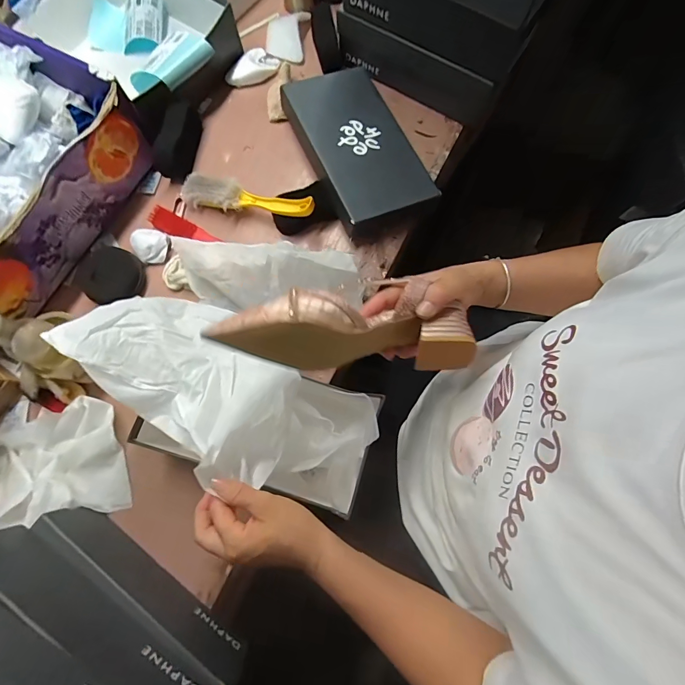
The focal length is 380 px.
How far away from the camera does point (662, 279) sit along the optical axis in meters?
0.250

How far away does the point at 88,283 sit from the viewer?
0.586 m

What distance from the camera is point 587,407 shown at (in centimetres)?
24.6

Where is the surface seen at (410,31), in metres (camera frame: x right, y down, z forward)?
(0.105, -0.482, 0.589)

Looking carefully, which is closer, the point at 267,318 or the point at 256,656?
the point at 267,318

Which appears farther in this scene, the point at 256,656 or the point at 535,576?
the point at 256,656

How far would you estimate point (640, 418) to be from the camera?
21.6cm

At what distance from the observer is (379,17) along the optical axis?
606mm

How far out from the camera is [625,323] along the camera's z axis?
0.829 feet

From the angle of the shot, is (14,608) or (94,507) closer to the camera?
(14,608)

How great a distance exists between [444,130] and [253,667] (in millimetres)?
1579

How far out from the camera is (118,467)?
550 millimetres

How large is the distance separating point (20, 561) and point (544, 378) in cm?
53.7

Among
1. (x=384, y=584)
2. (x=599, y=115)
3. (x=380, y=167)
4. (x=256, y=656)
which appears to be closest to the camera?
(x=384, y=584)

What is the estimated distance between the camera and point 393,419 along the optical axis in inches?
21.43

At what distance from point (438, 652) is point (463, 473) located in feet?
0.503

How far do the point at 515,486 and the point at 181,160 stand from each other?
2.313 ft

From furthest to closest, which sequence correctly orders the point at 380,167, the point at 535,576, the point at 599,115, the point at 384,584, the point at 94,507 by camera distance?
the point at 599,115 > the point at 380,167 > the point at 94,507 > the point at 384,584 > the point at 535,576

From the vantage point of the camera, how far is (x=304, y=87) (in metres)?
0.635

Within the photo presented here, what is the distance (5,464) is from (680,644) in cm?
73.1

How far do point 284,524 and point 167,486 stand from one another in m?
0.303

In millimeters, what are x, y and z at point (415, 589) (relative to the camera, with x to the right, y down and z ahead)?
(71, 239, 368)

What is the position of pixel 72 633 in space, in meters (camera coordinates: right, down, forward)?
(-0.255, 0.275, 0.359)
